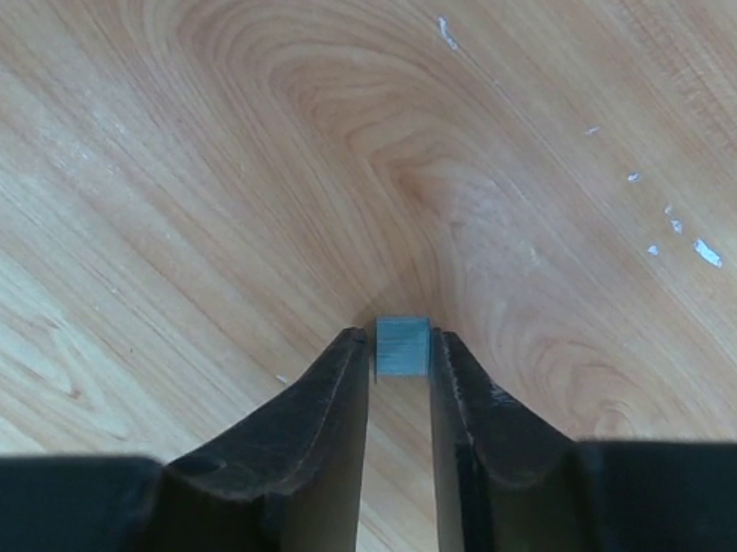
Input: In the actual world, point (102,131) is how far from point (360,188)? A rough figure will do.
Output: 6 cm.
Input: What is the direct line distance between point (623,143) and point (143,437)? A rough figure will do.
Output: 13 cm.
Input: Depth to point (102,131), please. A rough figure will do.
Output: 14 cm.
